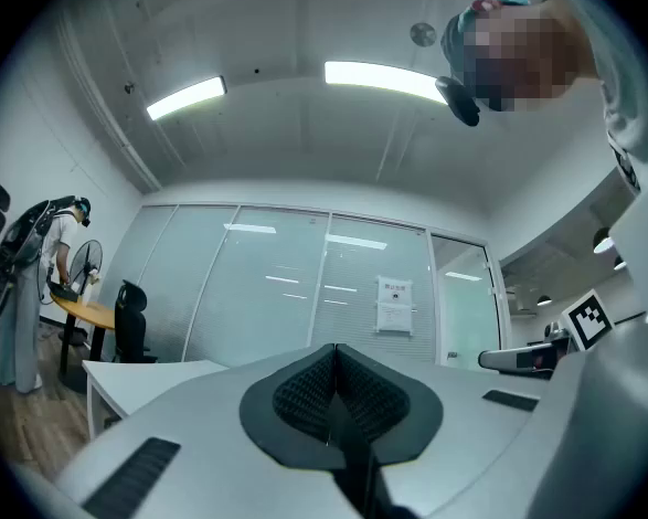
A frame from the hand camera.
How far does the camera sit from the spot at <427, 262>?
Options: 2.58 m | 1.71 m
1.71 m
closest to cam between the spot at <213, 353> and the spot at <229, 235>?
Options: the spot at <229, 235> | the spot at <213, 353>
the spot at <213, 353>
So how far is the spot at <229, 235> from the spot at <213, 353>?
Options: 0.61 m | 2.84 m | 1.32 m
1.32 m
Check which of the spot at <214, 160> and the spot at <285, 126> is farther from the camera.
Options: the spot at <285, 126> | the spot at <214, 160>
the spot at <214, 160>
